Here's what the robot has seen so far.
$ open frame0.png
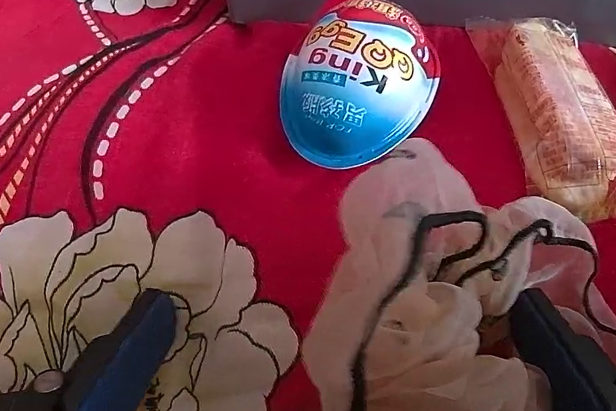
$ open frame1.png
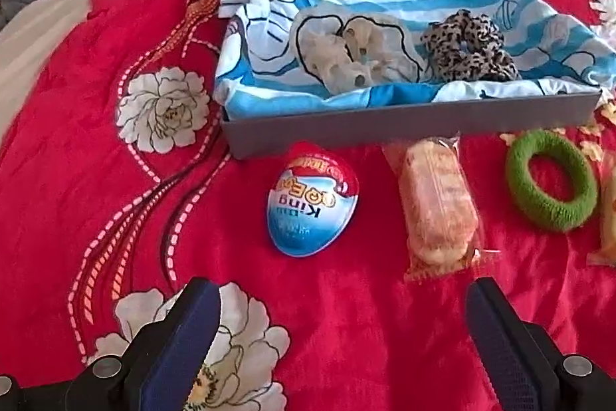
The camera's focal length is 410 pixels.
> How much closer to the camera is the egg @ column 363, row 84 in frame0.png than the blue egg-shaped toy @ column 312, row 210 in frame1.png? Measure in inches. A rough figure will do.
5 inches.
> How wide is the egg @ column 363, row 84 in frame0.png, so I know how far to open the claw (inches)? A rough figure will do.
2 inches.
